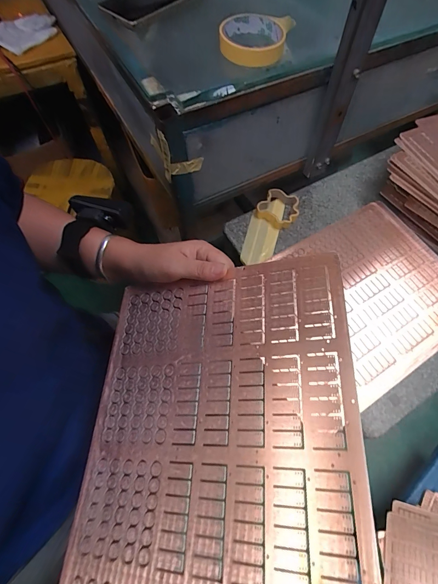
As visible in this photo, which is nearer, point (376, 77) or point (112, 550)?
point (112, 550)

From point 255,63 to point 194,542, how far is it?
19.19 inches

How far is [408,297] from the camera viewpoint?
0.468m

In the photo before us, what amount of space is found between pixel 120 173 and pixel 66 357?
77.9 cm

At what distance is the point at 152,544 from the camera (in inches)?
10.11

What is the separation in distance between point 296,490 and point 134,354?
0.195 m

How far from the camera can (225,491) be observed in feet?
0.814

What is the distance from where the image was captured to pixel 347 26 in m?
0.358

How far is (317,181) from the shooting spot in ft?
1.986

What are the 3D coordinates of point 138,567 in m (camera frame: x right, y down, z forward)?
(-0.057, 0.203, 0.255)

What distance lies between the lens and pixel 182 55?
0.595 m

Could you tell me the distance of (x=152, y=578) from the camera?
0.248 metres

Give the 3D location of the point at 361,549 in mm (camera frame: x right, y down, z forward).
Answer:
(88, 156, 196)

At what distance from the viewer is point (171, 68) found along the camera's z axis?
24.45 inches

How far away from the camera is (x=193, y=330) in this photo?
31.8cm

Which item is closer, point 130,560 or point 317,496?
point 317,496

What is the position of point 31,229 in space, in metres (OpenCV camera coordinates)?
(-0.207, -0.072, 0.374)

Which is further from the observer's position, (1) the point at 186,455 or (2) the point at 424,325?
(2) the point at 424,325

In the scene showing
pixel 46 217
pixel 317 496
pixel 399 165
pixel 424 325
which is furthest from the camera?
pixel 399 165

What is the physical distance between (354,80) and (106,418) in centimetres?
52.0

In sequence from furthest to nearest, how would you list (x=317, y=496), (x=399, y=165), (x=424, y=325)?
1. (x=399, y=165)
2. (x=424, y=325)
3. (x=317, y=496)

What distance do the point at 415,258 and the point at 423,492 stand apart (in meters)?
0.542

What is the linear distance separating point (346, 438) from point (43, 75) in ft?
3.013
